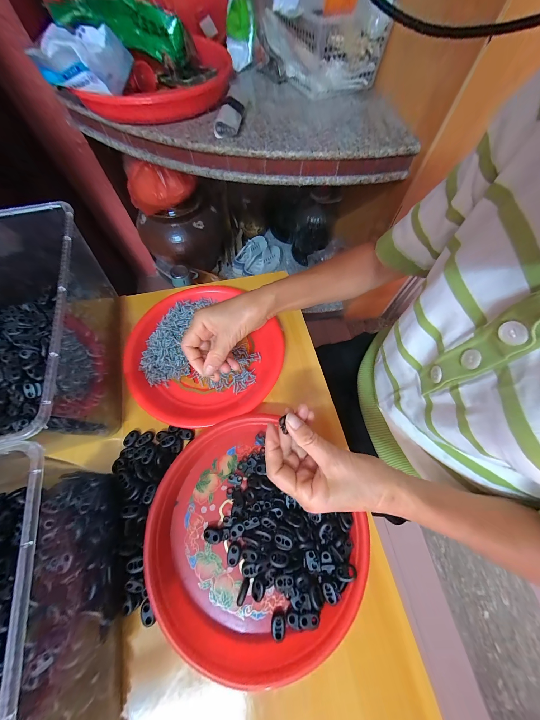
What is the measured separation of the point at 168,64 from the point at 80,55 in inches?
7.49

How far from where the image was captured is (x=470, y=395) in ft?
0.65

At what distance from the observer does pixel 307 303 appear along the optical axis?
332mm

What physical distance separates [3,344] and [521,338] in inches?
23.08

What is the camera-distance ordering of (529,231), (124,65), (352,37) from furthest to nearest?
(352,37), (124,65), (529,231)

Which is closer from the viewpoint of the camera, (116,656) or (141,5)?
(116,656)

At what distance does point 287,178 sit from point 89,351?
50.7 cm

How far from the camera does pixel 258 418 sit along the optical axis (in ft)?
1.00

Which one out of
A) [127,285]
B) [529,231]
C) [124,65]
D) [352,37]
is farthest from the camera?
[127,285]

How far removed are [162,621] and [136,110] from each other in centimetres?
78.5

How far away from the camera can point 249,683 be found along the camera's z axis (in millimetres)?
211

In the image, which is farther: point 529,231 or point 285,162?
point 285,162

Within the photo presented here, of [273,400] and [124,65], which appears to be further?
[124,65]

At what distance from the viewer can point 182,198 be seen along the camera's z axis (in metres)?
0.72

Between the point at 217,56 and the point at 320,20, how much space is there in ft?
0.91

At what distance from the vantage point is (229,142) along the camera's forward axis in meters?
0.47

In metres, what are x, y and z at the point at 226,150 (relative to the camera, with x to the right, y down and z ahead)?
(-0.087, -0.424, 0.469)

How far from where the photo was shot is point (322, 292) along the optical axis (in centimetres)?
33.0

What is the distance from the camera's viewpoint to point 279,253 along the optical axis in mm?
1004

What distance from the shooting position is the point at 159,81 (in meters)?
0.51

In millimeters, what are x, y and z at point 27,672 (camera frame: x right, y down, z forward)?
(-206, 266, 197)

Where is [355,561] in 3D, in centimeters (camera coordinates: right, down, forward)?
(9.3, 22.1, 25.3)

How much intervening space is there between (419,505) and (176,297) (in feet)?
1.37
